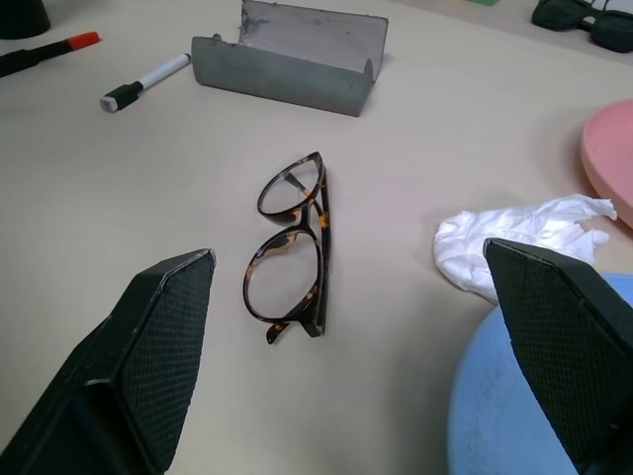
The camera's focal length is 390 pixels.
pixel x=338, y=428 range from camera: 16.5 cm
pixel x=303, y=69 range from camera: 32.2 cm
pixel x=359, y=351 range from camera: 19.0 cm
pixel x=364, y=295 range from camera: 21.3 cm
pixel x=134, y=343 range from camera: 6.0 cm
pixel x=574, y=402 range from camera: 6.7 cm
